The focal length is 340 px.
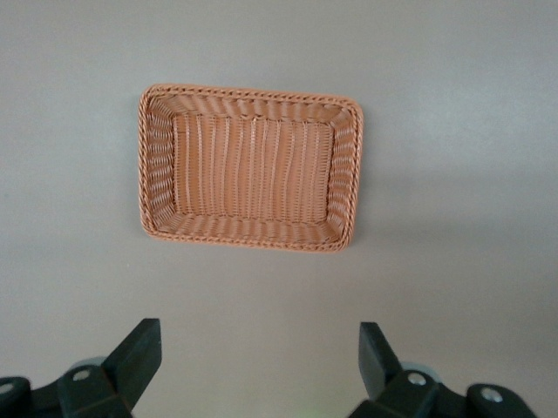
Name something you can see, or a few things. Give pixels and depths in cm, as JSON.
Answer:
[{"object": "brown basket", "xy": [248, 91], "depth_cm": 50.8}]

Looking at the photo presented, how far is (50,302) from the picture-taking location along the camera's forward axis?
639 mm

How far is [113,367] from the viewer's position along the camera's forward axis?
0.114 meters

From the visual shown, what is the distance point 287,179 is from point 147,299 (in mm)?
346

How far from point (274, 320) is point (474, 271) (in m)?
0.384

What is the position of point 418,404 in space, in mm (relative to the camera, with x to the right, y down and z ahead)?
(38, 53, 93)

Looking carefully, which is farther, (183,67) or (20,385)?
(183,67)

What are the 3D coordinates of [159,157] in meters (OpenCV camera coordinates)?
(-0.203, -0.092, 0.561)

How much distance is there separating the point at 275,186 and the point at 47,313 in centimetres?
50.3

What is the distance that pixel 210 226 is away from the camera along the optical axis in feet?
1.907

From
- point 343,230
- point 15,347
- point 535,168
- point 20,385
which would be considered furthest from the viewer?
point 15,347

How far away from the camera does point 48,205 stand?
1.985 ft

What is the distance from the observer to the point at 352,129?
51.6 cm

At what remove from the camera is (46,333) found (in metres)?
0.650

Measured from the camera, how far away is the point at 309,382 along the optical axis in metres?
0.663

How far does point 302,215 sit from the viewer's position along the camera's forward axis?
59.7cm

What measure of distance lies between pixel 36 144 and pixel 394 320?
0.721 meters

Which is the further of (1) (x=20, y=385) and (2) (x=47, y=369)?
(2) (x=47, y=369)
